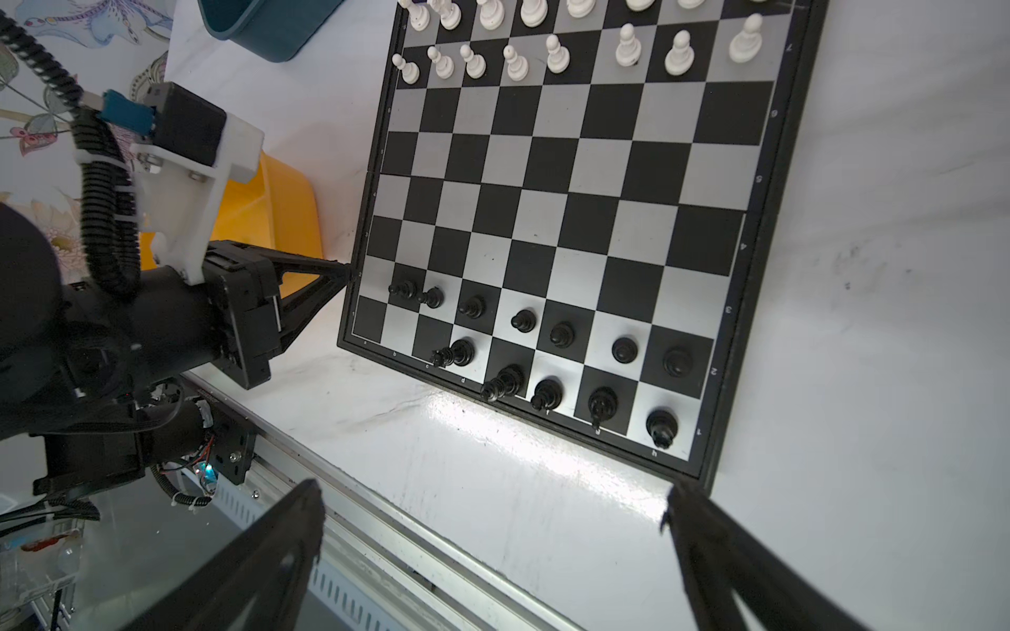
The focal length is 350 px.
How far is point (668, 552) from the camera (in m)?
0.236
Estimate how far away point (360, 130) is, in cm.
36.8
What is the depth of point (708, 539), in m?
0.077
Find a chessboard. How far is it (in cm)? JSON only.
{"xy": [569, 204], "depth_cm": 25.1}
